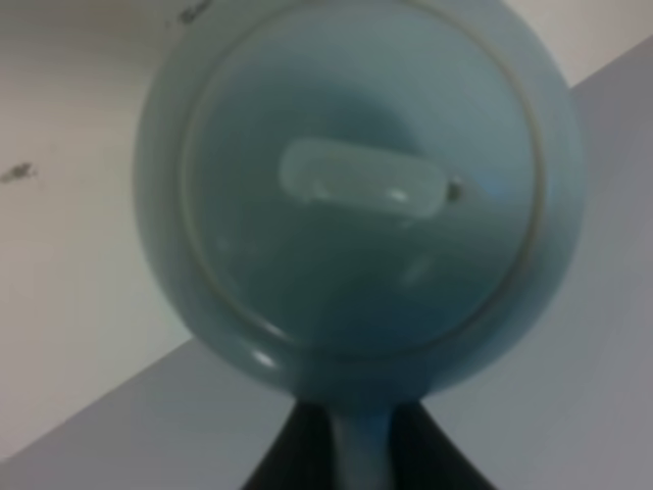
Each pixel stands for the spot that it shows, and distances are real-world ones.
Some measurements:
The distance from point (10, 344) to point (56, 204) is 10 cm.
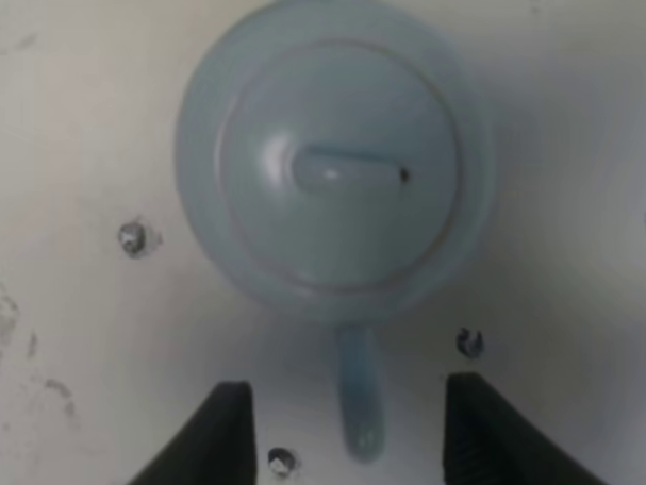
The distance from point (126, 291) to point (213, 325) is 3 cm.
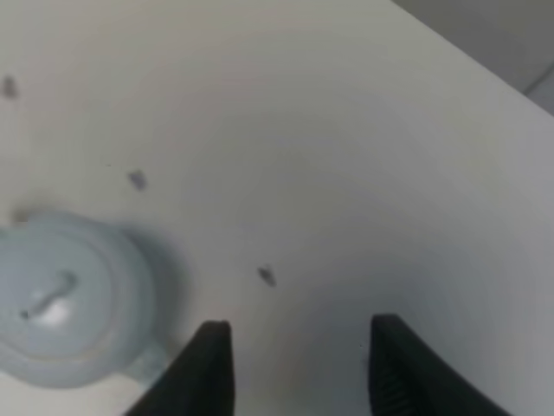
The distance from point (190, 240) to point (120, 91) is 9 cm.
